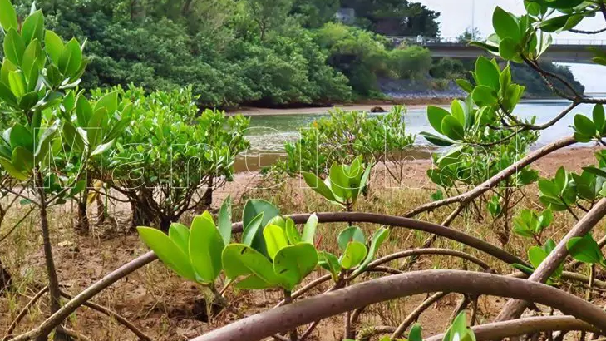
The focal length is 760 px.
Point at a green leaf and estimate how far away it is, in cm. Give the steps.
Pixel: (204, 249)
Edges: (202, 214), (209, 283)
Apparent size = sqrt((209 - 202)^2 + (283 - 214)^2) = 69 px
Physical size: about 8.8 cm
Depth = focal length * physical size / apparent size = 760 * 8.8 / 69 = 96.9 cm
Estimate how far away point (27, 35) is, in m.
1.868
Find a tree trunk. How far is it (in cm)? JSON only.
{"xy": [51, 269], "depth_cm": 198.4}
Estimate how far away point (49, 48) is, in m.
1.888
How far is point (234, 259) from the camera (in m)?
0.931
